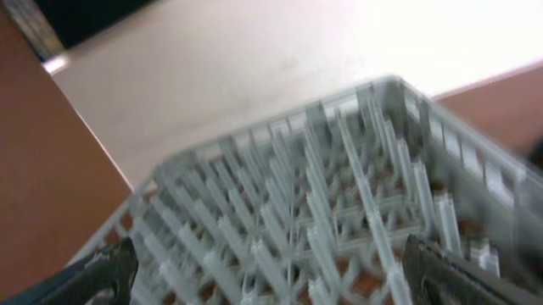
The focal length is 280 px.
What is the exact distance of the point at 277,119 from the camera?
53.8 cm

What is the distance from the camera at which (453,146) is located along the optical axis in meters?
0.293

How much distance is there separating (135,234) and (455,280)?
1.522 ft

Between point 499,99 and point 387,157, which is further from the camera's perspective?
point 499,99

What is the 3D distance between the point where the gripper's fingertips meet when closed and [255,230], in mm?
303

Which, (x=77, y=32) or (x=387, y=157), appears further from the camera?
(x=77, y=32)

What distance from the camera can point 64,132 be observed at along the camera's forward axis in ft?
2.035

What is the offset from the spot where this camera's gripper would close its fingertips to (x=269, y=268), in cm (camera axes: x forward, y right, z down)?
(16.9, -0.2, 7.8)

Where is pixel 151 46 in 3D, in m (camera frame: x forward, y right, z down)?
(0.585, -0.257, -0.229)

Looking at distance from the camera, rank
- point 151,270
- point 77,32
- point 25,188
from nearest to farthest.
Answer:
point 151,270 → point 25,188 → point 77,32

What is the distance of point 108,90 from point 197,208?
1.330 ft

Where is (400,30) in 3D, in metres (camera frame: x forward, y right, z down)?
(0.519, 0.245, -0.235)

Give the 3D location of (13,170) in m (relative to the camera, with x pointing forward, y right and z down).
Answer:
(0.498, -0.473, 0.032)

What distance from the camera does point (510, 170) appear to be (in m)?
0.203

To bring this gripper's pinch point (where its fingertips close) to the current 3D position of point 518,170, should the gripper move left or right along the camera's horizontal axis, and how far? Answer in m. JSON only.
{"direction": "right", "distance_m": 0.181}

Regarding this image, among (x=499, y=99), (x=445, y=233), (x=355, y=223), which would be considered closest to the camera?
(x=445, y=233)

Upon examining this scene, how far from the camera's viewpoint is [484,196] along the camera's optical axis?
249mm

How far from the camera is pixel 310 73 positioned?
1.887 ft

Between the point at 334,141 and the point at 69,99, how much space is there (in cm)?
63.8

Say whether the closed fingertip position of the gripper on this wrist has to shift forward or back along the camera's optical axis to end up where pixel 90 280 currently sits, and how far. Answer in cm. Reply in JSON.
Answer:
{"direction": "back", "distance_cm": 2.3}

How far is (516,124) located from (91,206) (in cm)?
81.4

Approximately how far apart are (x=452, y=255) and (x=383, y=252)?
0.187 metres

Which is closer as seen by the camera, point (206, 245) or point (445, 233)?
point (445, 233)

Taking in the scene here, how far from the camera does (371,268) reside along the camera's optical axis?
10.85 inches

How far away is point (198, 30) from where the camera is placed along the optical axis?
55.8 cm

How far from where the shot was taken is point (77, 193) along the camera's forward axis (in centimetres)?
60.0

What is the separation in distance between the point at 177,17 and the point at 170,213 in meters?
0.386
